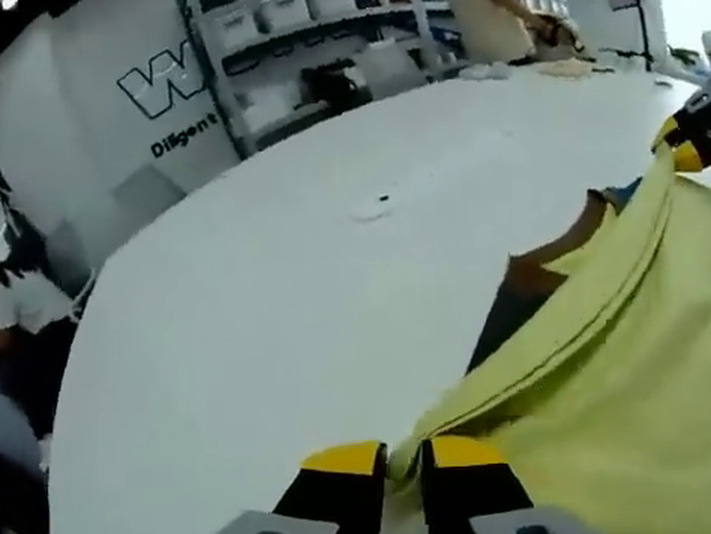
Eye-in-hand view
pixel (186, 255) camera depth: 0.466 m.
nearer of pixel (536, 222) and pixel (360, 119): Pixel (536, 222).
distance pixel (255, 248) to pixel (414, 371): 0.252 m.
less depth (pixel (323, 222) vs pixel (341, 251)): Pixel (341, 251).
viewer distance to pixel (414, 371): 0.153 m.
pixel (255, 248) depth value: 0.347 m.
